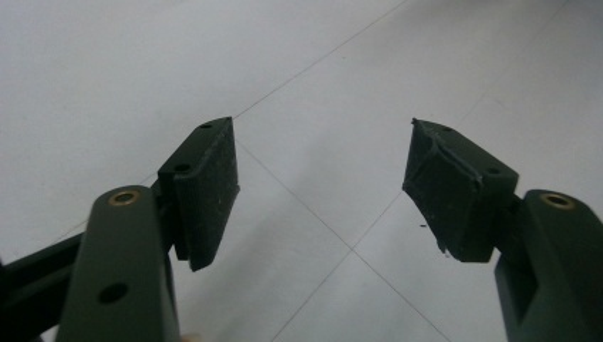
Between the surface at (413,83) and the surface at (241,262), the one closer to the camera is the surface at (241,262).
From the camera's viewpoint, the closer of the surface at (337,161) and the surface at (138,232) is the surface at (138,232).
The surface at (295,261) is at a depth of 139 mm.
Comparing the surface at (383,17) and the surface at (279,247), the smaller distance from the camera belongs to the surface at (279,247).
